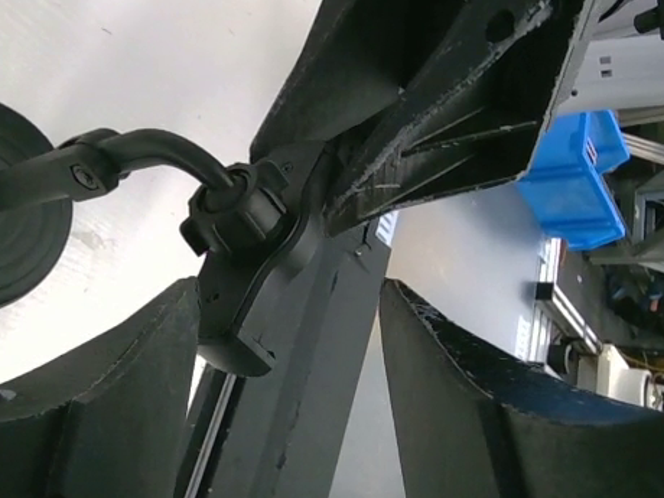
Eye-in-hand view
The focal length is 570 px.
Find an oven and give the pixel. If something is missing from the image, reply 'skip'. skip
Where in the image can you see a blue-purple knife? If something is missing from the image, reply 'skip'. skip
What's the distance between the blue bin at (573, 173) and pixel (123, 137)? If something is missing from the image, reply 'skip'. Approx. 71.1 centimeters
